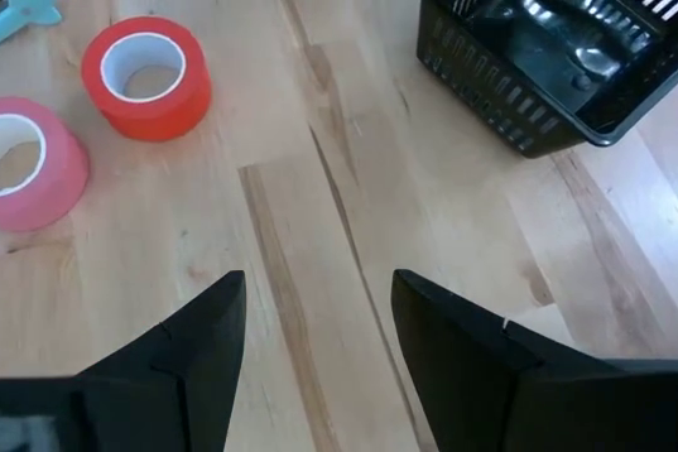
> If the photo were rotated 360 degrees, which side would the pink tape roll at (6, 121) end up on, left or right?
left
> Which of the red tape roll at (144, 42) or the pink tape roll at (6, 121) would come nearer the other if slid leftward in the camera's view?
the red tape roll
